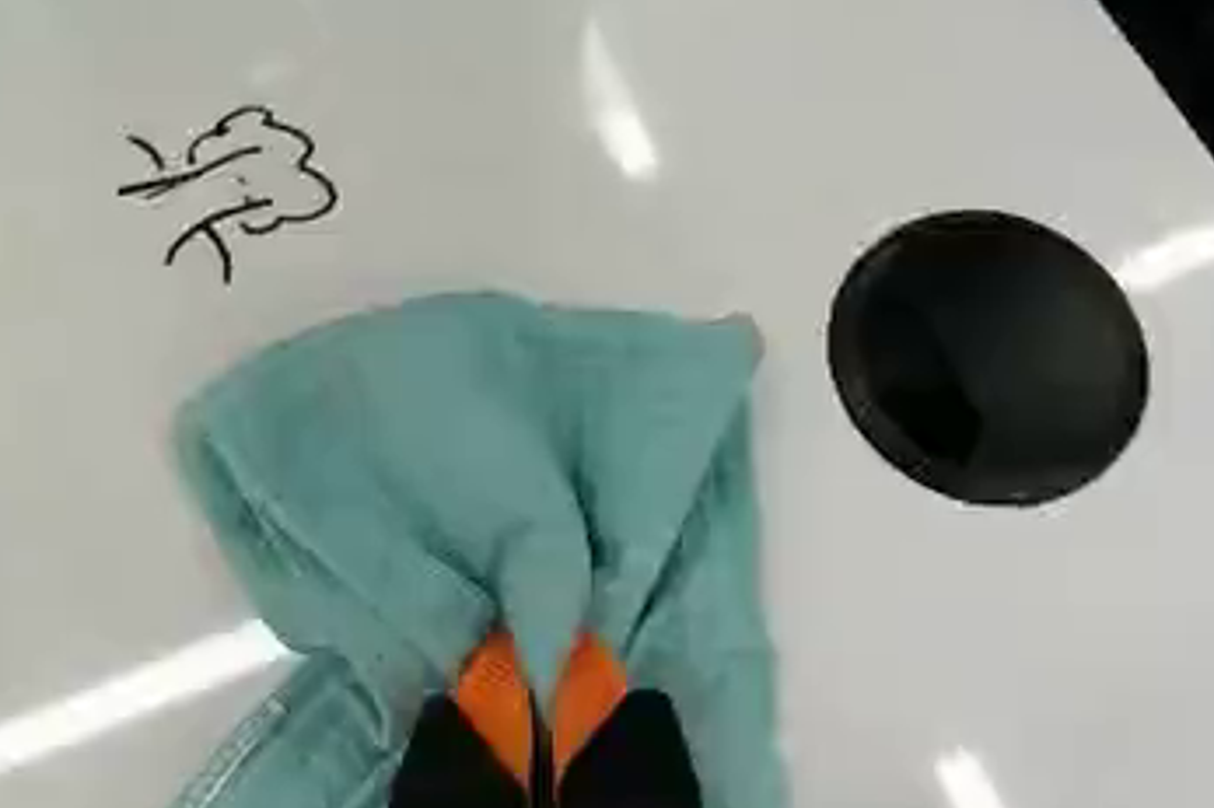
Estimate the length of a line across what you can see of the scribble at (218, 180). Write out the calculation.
True size ≈ 4.9 cm
Endpoints: (168, 214), (302, 126)
Size in the image = √((302 − 168)² + (214 − 126)²) = 160 px
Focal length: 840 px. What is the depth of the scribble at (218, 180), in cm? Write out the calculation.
Depth = focal length × true size ÷ size in the image = 840 × 4.9 ÷ 160 = 25.7 cm
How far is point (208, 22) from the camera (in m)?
0.266
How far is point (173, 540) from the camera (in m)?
0.228
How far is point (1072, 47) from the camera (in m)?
0.264
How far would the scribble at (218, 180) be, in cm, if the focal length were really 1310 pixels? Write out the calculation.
Depth = focal length × true size ÷ size in the image = 1310 × 4.9 ÷ 160 = 40.1 cm
